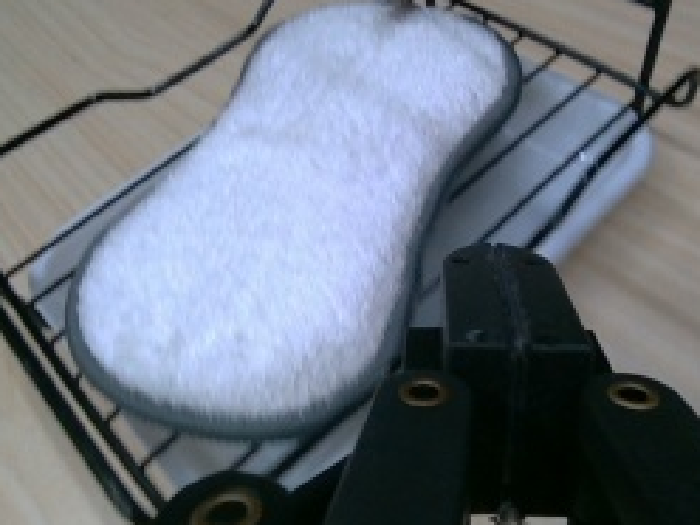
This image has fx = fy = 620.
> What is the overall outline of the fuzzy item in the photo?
An hourglass with rounded ends
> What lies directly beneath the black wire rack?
A pale tray lies beneath the black wire rack.
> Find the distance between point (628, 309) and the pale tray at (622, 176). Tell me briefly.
4.3 cm or so.
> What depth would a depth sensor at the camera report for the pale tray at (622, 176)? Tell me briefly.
I'd say 19.0 cm.
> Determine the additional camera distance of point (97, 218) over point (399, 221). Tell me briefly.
5.0 cm behind.
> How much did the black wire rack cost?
The price of the rack cannot be determined from the photo.
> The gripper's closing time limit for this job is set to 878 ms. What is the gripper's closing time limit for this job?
The gripper's closing time limit for this job is 878 ms.
